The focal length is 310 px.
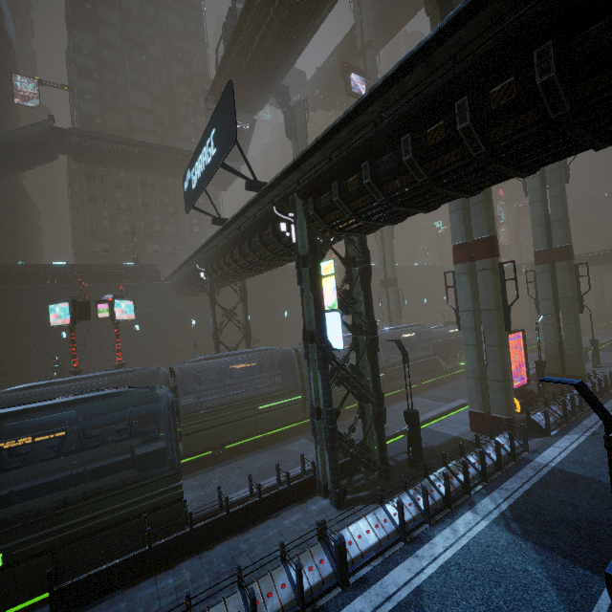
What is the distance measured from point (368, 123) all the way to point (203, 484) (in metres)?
17.5

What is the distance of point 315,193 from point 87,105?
4568 cm

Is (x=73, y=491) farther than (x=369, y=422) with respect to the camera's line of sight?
No

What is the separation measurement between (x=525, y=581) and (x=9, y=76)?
2817 inches

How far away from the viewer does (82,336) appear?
2944 centimetres

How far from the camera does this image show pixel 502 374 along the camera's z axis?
49.5ft

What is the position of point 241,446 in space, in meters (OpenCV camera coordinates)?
(-4.21, 9.14, 19.97)

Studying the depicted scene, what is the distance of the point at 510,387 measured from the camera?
49.5ft

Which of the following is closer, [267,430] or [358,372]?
[358,372]

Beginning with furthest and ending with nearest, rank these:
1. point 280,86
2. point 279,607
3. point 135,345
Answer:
point 135,345, point 280,86, point 279,607

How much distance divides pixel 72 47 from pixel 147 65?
8.64 metres

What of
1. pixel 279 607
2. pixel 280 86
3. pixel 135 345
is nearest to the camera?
pixel 279 607

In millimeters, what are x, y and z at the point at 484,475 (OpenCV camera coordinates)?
(6980, 6643, 11977)

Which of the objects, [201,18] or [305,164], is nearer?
[305,164]

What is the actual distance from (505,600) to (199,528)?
341 inches

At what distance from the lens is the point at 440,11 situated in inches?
617

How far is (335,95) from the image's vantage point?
48469 millimetres

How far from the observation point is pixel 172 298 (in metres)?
34.0

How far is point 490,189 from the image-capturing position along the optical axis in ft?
50.2

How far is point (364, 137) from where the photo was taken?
26.1 ft

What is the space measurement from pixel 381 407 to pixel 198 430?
10.9 meters

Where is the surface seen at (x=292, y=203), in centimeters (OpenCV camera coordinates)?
(-56, -413, 1230)

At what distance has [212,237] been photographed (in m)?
17.7
